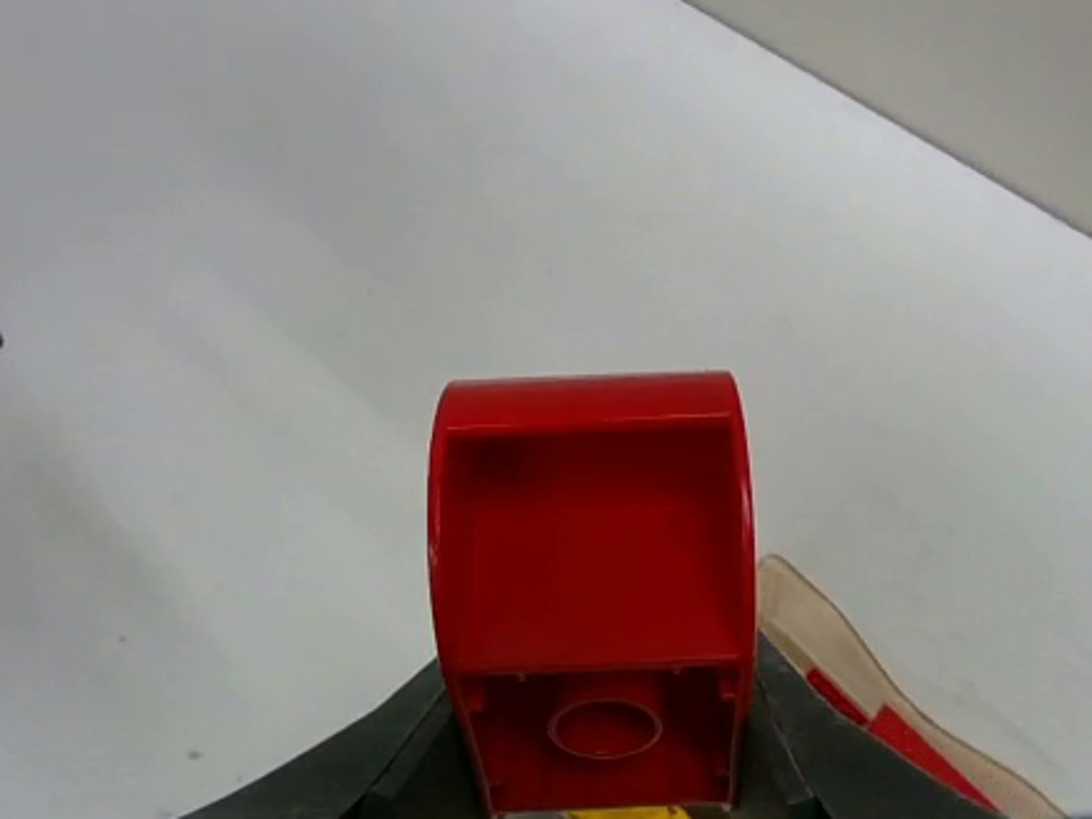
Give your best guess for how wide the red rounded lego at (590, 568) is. 3.3 cm
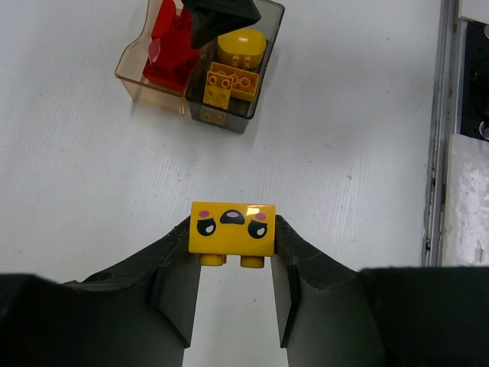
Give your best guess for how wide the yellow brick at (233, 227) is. 1.9 cm
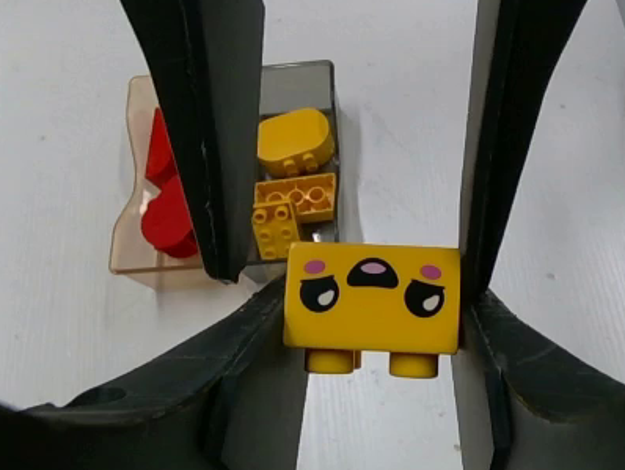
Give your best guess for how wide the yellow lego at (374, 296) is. 1.9 cm
